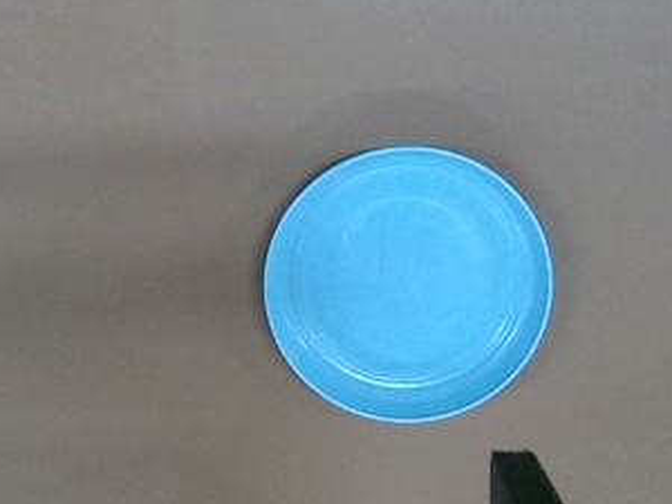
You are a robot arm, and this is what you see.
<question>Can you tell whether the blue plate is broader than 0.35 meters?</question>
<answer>Nope</answer>
